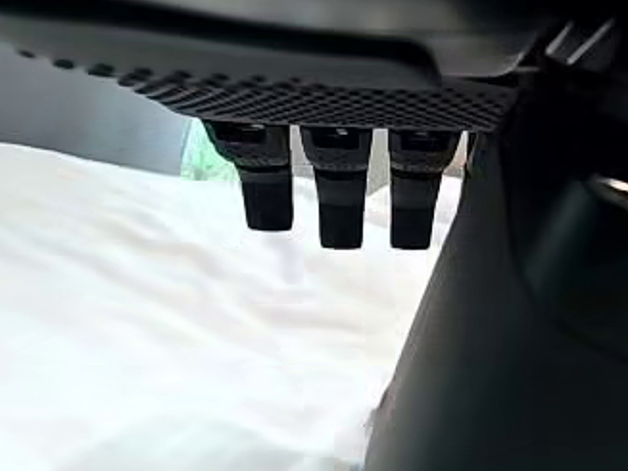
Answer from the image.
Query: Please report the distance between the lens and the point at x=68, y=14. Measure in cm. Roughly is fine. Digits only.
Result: 6
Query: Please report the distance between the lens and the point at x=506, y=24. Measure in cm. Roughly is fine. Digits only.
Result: 6
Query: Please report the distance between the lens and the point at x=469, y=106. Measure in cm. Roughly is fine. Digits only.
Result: 8
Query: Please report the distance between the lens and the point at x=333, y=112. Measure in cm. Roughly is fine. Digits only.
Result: 8
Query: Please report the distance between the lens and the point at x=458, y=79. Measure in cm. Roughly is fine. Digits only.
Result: 7
